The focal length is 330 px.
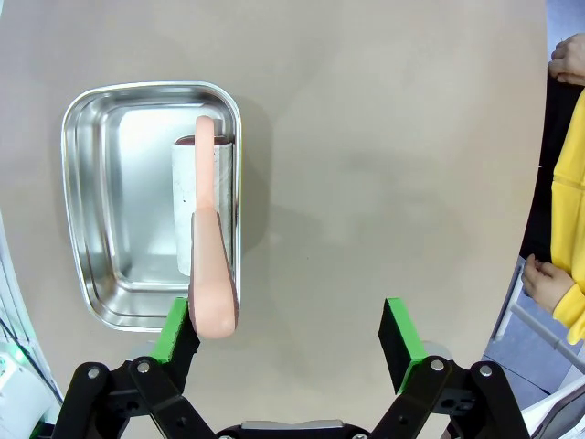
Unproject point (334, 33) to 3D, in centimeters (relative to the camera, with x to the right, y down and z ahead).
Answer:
(3.5, -16.2, 24.6)

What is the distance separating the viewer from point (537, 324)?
1.411 meters

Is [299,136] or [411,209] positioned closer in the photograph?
[299,136]

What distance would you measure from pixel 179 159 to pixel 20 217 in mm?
189

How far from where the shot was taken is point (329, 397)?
37.9cm

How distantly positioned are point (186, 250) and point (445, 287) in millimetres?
287

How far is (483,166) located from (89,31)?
15.85 inches

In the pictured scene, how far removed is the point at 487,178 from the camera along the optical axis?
1.042 feet

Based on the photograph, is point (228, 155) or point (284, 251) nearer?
point (228, 155)

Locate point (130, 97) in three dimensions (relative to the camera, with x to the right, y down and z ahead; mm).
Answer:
(-121, -95, 213)

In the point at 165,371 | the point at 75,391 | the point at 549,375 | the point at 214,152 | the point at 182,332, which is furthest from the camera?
the point at 549,375

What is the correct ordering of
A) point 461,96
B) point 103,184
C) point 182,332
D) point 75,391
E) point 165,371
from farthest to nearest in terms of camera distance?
point 461,96 > point 103,184 > point 182,332 > point 165,371 > point 75,391

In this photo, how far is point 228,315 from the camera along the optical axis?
0.124 metres

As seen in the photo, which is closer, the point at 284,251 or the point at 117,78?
the point at 117,78

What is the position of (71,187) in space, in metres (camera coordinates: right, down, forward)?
(-0.158, -0.027, 0.199)

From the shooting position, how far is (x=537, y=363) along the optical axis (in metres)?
1.494

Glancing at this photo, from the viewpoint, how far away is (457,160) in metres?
0.304

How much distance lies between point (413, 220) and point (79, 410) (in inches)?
12.29

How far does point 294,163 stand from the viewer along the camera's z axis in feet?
0.912

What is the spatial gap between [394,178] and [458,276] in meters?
0.153

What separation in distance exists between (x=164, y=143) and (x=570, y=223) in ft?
2.005

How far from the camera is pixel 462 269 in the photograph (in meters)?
0.350

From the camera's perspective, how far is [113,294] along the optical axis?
256 millimetres
